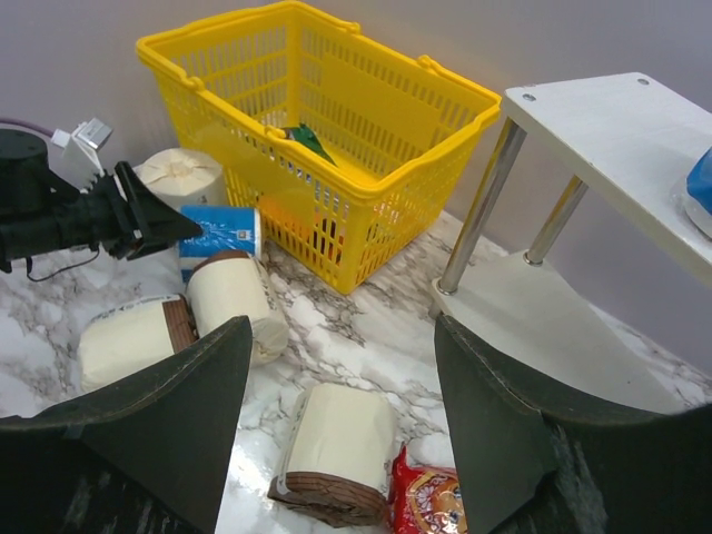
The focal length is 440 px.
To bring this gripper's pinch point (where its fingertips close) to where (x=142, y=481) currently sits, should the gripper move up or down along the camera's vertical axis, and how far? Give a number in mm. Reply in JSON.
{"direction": "down", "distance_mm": 17}

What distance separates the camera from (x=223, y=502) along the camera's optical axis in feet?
1.520

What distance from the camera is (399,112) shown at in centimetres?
73.5

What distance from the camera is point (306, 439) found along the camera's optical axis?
0.418 meters

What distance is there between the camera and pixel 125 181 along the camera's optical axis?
48.5 cm

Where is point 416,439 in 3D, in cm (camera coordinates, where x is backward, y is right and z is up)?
(-53.1, 7.0, -20.8)

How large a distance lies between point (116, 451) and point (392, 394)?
524 millimetres

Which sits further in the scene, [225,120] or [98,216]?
[225,120]

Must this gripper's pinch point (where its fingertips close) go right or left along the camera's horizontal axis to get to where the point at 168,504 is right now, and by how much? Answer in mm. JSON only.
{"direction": "left", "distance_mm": 31}

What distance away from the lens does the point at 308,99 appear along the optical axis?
857 mm

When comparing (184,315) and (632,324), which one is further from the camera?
(632,324)

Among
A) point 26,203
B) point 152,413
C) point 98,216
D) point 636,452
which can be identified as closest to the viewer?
point 636,452

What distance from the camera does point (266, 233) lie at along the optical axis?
71.0 cm

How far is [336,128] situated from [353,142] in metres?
0.046

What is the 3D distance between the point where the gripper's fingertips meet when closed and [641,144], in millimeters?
354

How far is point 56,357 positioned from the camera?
1.792 ft

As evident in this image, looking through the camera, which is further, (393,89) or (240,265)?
(393,89)

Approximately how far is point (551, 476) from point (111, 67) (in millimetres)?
853

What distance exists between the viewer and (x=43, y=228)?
1.418ft

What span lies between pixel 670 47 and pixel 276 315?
545 millimetres

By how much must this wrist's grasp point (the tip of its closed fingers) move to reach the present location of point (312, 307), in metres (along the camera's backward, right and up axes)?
(-0.492, -0.063, -0.036)

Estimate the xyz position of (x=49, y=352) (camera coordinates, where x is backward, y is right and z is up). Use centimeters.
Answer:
(-55.0, -39.4, -10.5)

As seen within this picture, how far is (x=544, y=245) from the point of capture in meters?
0.636

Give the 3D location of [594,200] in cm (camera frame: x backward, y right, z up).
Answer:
(-62.2, 33.8, 9.8)

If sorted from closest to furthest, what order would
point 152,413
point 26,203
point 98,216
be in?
1. point 152,413
2. point 26,203
3. point 98,216

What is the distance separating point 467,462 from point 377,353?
1.650ft

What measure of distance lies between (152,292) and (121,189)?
0.192 m
